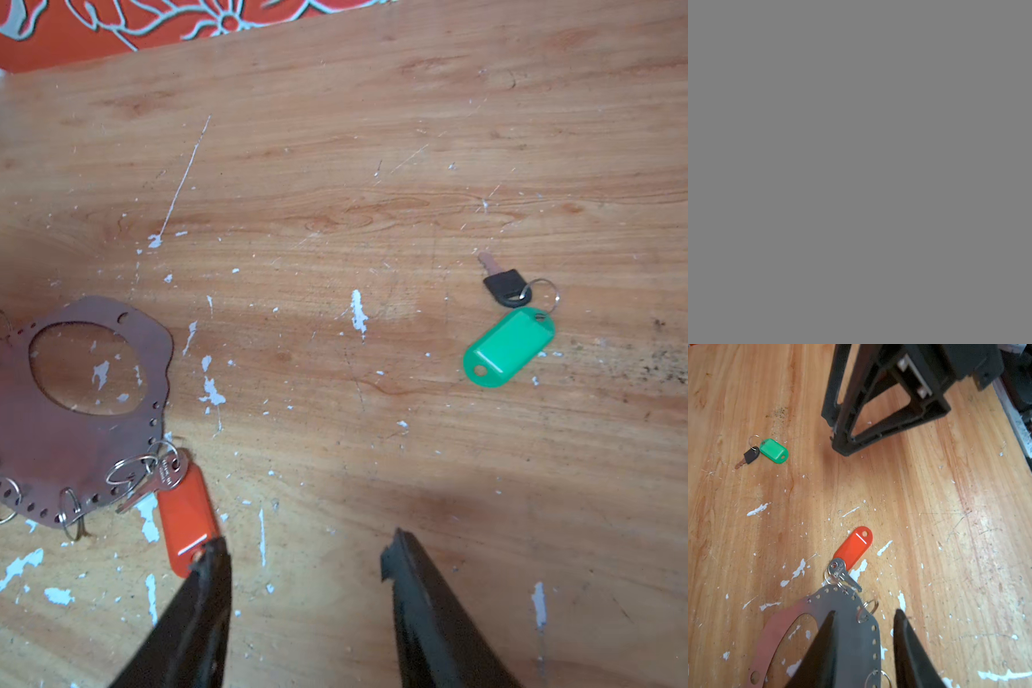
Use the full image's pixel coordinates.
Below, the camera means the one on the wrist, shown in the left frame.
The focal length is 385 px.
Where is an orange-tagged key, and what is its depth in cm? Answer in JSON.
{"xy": [186, 514], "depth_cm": 17.5}
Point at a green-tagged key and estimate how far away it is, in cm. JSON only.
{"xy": [510, 349], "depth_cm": 18.1}
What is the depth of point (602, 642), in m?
0.124
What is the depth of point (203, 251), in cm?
27.7
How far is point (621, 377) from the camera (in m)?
0.167
